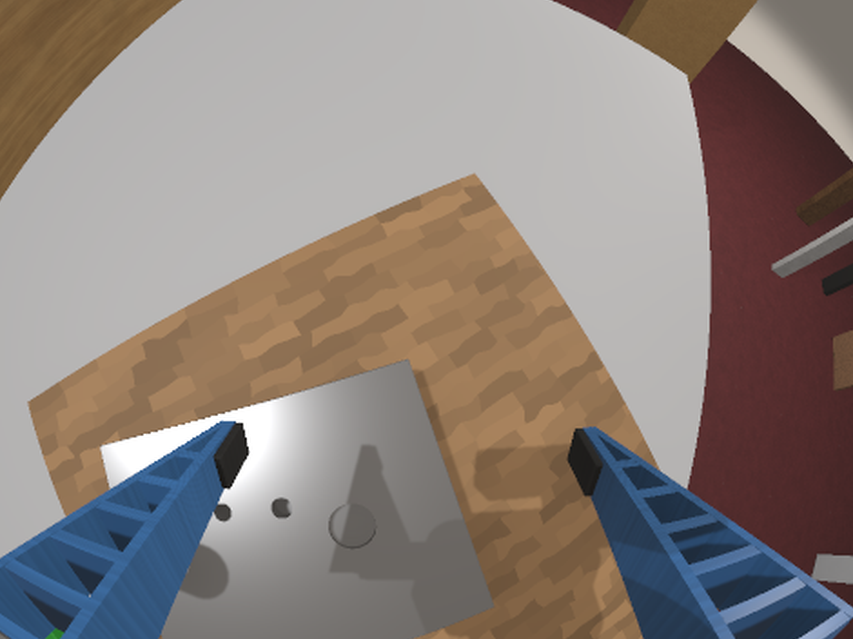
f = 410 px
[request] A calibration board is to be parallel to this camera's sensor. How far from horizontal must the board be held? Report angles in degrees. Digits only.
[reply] 20
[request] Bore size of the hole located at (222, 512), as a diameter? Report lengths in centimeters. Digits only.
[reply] 0.9
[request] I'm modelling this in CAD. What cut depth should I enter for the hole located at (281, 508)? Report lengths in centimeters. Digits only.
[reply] 1.5
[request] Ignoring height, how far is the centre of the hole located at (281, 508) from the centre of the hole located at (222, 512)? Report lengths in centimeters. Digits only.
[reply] 3.0
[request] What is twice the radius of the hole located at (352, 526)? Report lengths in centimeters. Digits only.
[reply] 2.3
